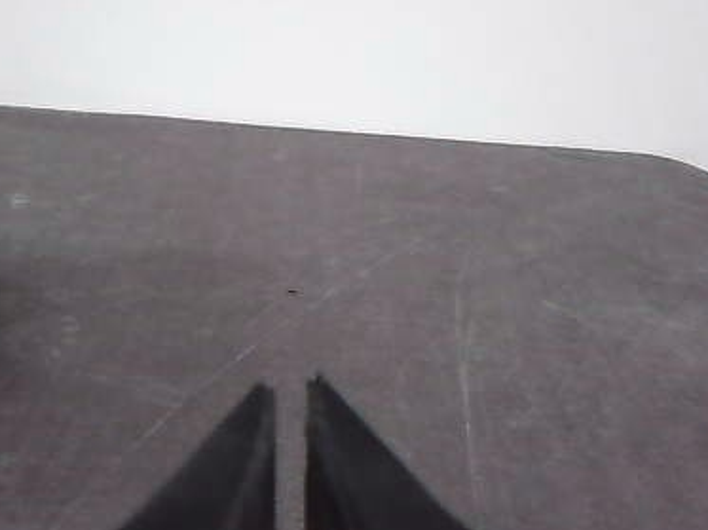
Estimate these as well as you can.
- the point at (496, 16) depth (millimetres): 719
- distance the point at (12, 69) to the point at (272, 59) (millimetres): 218
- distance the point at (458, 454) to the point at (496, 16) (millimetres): 456
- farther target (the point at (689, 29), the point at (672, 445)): point at (689, 29)
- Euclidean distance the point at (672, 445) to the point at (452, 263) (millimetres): 180
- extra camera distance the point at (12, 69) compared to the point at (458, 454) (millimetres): 319
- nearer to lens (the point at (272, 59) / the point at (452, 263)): point at (452, 263)
